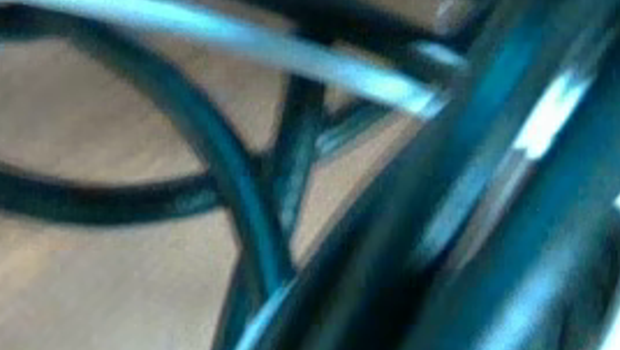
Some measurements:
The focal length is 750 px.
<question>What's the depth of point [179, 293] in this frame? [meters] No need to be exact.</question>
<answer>0.35 m</answer>
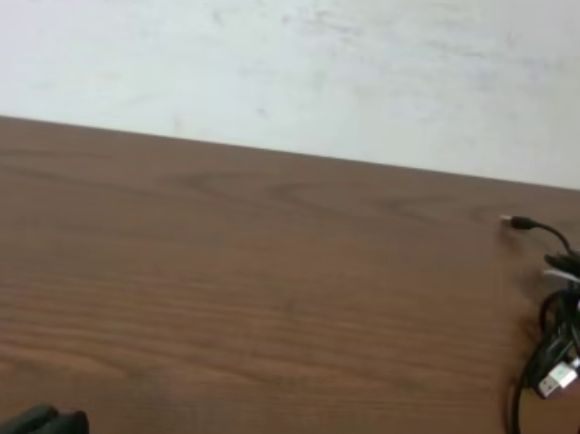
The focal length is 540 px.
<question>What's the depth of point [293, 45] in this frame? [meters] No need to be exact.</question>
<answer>0.57 m</answer>
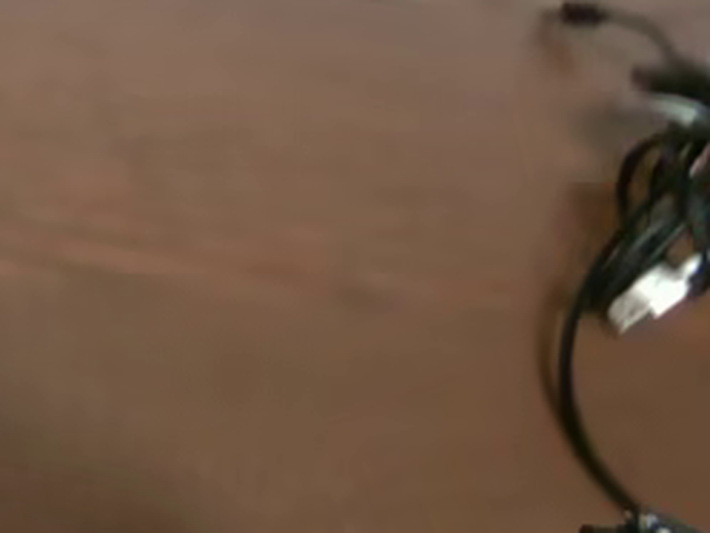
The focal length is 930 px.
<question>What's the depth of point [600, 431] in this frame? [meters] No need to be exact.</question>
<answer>0.31 m</answer>
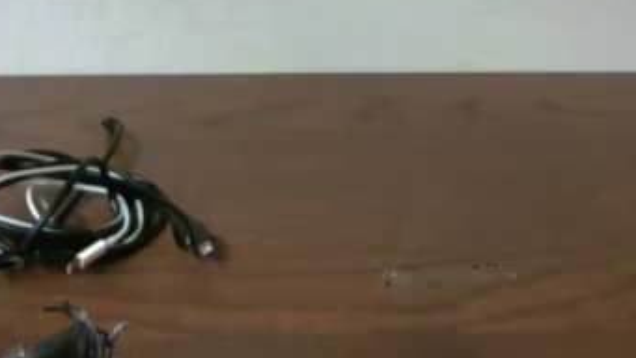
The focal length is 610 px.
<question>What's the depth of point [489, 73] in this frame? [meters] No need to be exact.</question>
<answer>0.61 m</answer>
